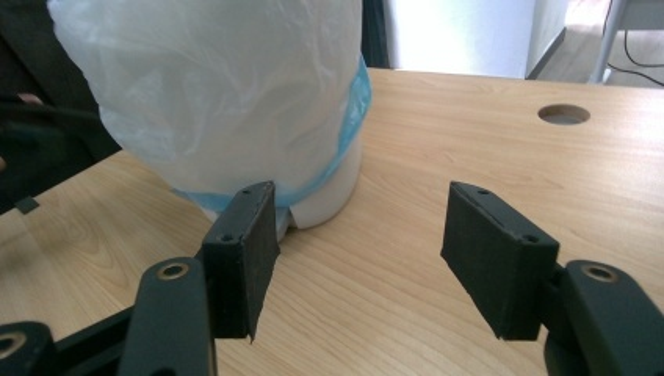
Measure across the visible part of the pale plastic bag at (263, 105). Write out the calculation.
True size ≈ 19.2 cm
Edge pixels: (101, 105), (367, 105)
Apparent size = 367 - 101 = 266 px
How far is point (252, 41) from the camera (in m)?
0.18
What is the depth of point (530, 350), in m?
0.20
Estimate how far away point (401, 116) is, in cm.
45.2
